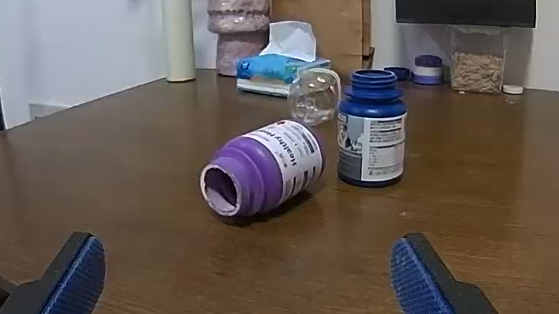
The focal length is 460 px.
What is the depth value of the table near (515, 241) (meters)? 0.283 m
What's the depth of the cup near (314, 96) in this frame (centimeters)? 57.9 cm
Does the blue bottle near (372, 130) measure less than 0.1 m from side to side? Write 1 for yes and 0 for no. 1
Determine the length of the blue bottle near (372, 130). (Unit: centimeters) 10.6 cm
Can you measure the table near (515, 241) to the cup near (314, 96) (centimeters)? 33.7 cm
